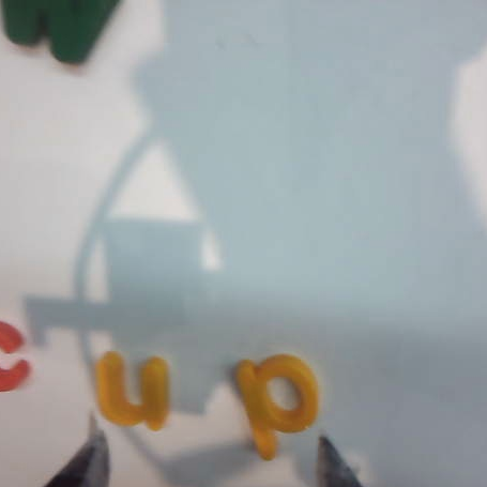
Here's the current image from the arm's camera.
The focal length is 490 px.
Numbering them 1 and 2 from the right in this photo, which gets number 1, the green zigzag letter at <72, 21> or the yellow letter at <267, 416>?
the yellow letter
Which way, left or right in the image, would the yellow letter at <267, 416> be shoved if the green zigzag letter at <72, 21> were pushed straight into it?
right
